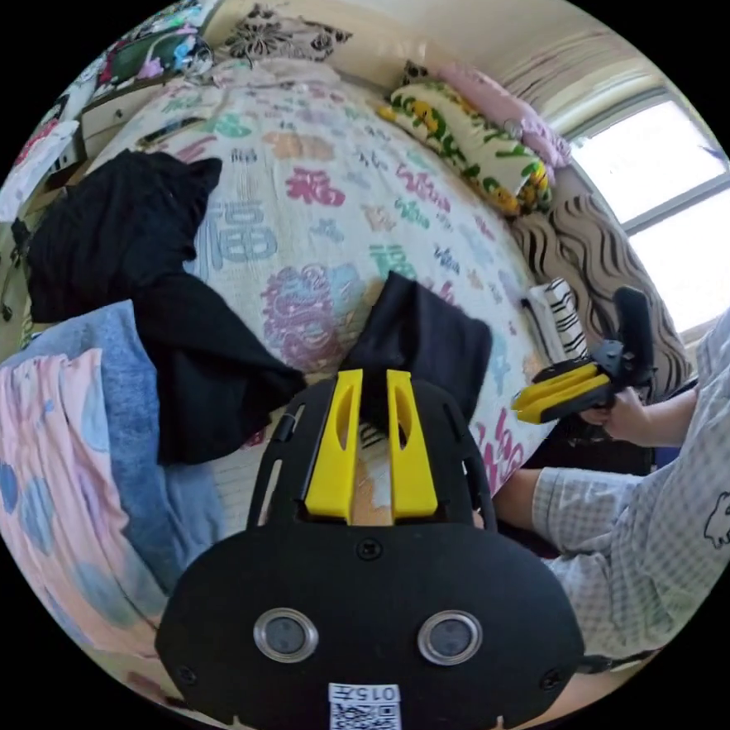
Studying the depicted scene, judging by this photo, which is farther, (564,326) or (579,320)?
(579,320)

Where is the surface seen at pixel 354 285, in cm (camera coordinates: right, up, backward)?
(-1.7, 12.4, -35.1)

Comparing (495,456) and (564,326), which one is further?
(564,326)

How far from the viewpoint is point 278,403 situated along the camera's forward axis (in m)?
0.247

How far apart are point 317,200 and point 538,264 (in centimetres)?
101.4

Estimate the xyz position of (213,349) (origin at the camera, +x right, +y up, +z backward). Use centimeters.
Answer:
(-14.2, 1.5, -19.1)

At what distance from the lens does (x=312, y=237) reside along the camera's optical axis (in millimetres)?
338

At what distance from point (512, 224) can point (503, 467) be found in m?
1.122

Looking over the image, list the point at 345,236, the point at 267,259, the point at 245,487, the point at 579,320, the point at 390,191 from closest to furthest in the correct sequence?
the point at 245,487, the point at 267,259, the point at 345,236, the point at 390,191, the point at 579,320

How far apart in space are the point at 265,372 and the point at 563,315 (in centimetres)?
81.8

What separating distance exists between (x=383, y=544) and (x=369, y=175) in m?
0.650

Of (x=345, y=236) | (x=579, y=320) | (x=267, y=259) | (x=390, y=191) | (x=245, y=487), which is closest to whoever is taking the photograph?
(x=245, y=487)

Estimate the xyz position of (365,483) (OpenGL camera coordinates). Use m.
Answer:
(0.000, -0.158, -0.288)

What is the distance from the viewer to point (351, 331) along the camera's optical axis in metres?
0.328

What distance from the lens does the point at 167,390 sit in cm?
16.5

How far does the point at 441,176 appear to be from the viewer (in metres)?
0.671

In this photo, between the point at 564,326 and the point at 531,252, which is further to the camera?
the point at 531,252

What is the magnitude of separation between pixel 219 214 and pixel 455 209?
669 millimetres

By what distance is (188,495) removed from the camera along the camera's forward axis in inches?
6.56

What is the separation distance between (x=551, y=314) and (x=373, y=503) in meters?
0.736

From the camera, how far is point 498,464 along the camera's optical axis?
404 mm

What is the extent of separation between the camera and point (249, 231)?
0.291m

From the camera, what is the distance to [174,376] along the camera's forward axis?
16.9cm
